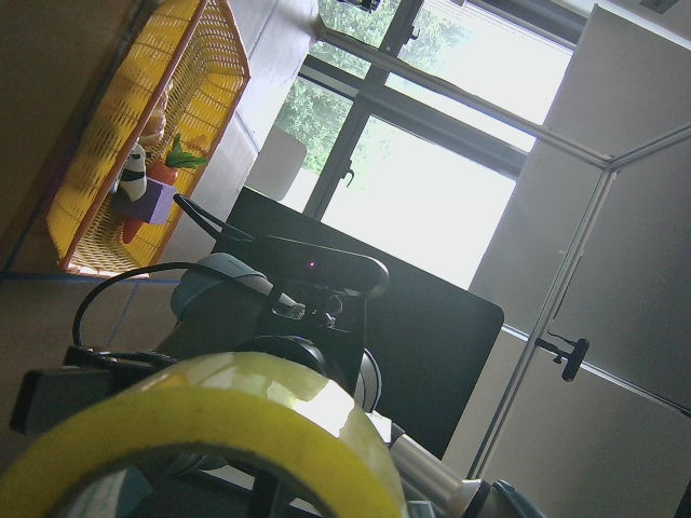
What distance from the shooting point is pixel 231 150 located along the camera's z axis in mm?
1177

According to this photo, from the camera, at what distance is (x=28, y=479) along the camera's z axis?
11.8 centimetres

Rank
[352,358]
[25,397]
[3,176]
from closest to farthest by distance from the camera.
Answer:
[25,397] → [352,358] → [3,176]

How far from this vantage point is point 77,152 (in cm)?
60.1

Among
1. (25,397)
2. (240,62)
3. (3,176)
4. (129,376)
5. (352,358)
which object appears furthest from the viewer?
(240,62)

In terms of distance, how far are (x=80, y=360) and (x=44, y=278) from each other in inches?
21.34

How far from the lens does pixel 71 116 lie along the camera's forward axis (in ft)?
1.875

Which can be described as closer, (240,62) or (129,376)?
(129,376)

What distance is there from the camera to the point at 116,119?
596mm

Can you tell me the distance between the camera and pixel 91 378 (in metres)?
0.188

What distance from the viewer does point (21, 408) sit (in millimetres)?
159

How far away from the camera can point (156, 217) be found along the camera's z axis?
0.743 metres

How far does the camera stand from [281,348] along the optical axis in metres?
0.286

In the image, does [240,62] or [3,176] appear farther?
[240,62]

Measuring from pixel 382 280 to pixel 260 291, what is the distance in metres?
0.169

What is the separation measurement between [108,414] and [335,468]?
55mm

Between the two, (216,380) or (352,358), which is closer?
(216,380)

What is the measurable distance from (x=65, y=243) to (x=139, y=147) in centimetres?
16.0

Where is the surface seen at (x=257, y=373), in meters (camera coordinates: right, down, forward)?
(-0.023, 0.030, 0.133)

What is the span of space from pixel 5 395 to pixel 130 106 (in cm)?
44.3

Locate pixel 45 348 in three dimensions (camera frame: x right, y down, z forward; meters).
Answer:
(-0.451, 0.129, 0.752)

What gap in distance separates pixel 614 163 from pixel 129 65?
1.315 meters

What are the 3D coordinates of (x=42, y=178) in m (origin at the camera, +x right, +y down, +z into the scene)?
(-0.345, -0.095, 0.570)
